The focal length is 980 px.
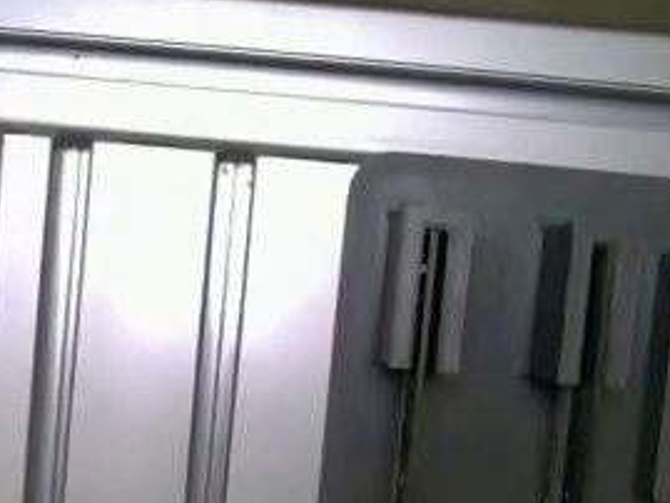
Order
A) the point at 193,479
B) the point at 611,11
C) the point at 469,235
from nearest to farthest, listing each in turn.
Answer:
1. the point at 469,235
2. the point at 193,479
3. the point at 611,11

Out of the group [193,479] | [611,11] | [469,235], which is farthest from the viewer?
[611,11]

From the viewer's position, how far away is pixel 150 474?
0.230 metres

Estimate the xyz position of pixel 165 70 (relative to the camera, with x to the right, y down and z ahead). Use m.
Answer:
(-0.041, -0.043, 0.240)

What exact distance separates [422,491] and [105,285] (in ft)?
0.294

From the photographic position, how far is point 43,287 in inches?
9.14

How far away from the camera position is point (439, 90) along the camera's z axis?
0.801 feet

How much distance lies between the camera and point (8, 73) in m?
0.233

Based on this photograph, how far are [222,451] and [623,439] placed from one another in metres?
0.094

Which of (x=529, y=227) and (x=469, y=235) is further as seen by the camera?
(x=529, y=227)

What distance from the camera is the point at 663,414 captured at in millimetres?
225

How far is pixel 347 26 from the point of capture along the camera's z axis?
9.46 inches

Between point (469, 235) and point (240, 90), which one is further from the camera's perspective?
point (240, 90)

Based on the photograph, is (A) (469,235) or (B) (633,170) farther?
(B) (633,170)

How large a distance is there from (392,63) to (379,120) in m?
0.014

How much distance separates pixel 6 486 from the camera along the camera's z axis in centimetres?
22.6

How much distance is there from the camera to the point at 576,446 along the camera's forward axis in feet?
0.708

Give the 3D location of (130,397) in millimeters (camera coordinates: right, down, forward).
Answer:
(-49, 35, 231)

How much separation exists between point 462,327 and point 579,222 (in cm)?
3.6

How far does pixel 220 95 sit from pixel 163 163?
0.068 ft

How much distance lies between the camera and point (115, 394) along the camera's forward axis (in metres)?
0.231

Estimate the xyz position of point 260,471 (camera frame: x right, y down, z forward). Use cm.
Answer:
(-1.8, 5.3, 23.1)

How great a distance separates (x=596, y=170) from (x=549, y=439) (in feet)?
0.209
